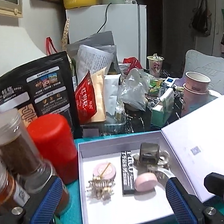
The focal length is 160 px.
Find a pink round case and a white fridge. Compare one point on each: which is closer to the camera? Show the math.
Pink round case: at (145, 181), depth ~ 31.1 cm
White fridge: at (113, 25), depth ~ 83.3 cm
Compare the depths: 31.1 < 83.3
Answer: pink round case
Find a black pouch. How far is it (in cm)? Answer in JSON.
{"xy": [35, 94], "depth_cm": 33.6}
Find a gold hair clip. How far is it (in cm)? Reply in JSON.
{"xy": [100, 187], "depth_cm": 32.2}
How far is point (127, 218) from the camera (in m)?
0.297
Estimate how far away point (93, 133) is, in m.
0.490
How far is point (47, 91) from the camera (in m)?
0.358
